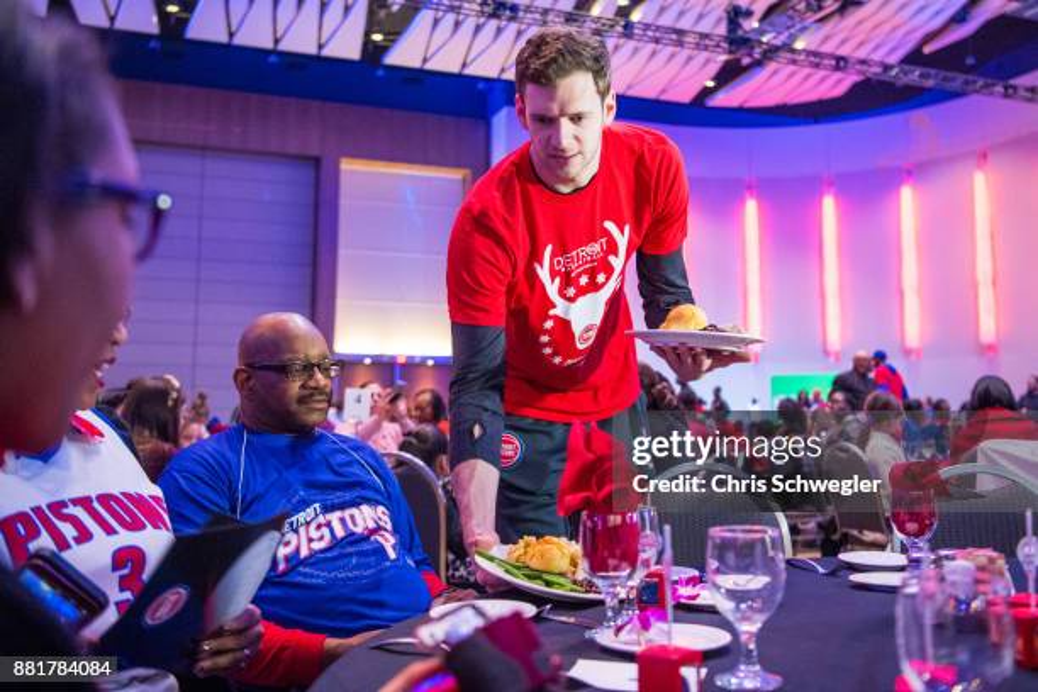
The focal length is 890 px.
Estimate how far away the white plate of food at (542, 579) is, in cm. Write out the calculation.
Endpoints: (477, 571), (598, 590)
Real size ≈ 20.2 cm
Size in pixels = √((598 − 477)² + (590 − 571)²) = 122 px
Distance from the camera = focal length × real size / size in pixels = 890 × 20.2 / 122 = 147.4 cm
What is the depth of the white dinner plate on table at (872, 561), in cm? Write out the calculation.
Endpoints: (838, 559), (907, 559)
Real size ≈ 13.5 cm
Size in pixels = 907 − 838 = 69 px
Distance from the camera = focal length × real size / size in pixels = 890 × 13.5 / 69 = 174.1 cm
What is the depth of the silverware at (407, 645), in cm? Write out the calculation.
Endpoints: (370, 647), (444, 647)
Real size ≈ 9.7 cm
Size in pixels = 444 − 370 = 74 px
Distance from the camera = focal length × real size / size in pixels = 890 × 9.7 / 74 = 116.7 cm
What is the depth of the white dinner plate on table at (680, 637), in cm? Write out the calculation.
Endpoints: (592, 638), (731, 637)
Real size ≈ 17.9 cm
Size in pixels = √((731 − 592)² + (638 − 637)²) = 139 px
Distance from the camera = focal length × real size / size in pixels = 890 × 17.9 / 139 = 114.6 cm
